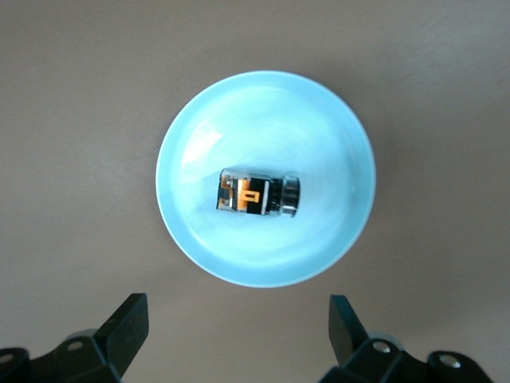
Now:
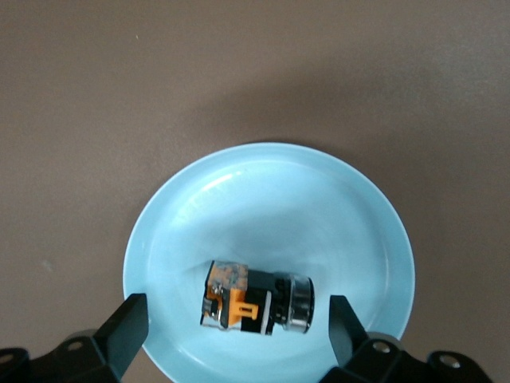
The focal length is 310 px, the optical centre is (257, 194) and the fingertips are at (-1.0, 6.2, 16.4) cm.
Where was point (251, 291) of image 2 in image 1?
[254, 181]
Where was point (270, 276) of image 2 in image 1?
[267, 176]
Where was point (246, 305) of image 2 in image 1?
[250, 192]
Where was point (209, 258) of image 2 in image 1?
[220, 168]
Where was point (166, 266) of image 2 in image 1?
[187, 176]
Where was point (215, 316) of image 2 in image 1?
[227, 202]
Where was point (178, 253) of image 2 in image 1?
[196, 165]
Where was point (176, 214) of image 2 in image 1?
[193, 133]
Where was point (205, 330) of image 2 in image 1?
[220, 213]
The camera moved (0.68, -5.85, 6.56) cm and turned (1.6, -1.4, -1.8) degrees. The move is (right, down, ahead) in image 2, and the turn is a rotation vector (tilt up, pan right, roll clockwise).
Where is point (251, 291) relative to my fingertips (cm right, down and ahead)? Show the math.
Match in image 1: (254, 181)
Lens distortion: small
Corrected for the turn = (254, 181) rotated by (-1.6, 1.4, 1.8) degrees = (262, 190)
Parallax in y = 190 − 291 = -101 px
Pixels from centre = 190 − 194 = -4 px
Depth = (focal length × move down − pixels from centre × move ahead) / parallax = (310 × (-5.85) − (-4) × 6.56) / (-101) = (-1813.5 − (-26.24)) / (-101) = -1787.26 / (-101) = 17.7 cm
Right of the camera = (x − centre x) × depth / focal length = (251 − 257) × 17.7 / 310 = -0.3 cm
Down from the camera = (y − centre y) × depth / focal length = (291 − 194) × 17.7 / 310 = 5.5 cm
Offset = (right, down, depth) − fingertips = (-0.3, 5.5, 17.7) − (-1.0, 6.2, 16.4) = (0.7, -0.7, 1.3) cm
Between the fingers? maybe
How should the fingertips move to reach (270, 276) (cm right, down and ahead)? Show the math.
Match in image 1: (267, 176)
Lens distortion: small
Corrected for the turn = (267, 176) rotated by (-1.6, 1.4, 1.8) degrees = (275, 185)
Parallax in y = 185 − 276 = -91 px
Pixels from centre = 185 − 194 = -9 px
Depth = (focal length × move down − pixels from centre × move ahead) / parallax = (310 × (-5.85) − (-9) × 6.56) / (-91) = (-1813.5 − (-59.04)) / (-91) = -1754.46 / (-91) = 19.3 cm
Right of the camera = (x − centre x) × depth / focal length = (270 − 257) × 19.3 / 310 = 0.8 cm
Down from the camera = (y − centre y) × depth / focal length = (276 − 194) × 19.3 / 310 = 5.1 cm
Offset = (right, down, depth) − fingertips = (0.8, 5.1, 19.3) − (-1.0, 6.2, 16.4) = (1.8, -1.1, 2.9) cm
Between the fingers? no
